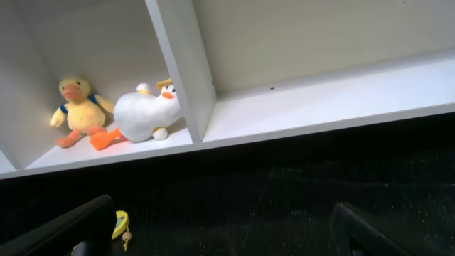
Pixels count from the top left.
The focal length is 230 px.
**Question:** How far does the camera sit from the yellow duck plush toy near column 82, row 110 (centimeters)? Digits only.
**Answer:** 43.0

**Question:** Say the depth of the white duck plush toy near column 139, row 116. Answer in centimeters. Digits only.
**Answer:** 34.2

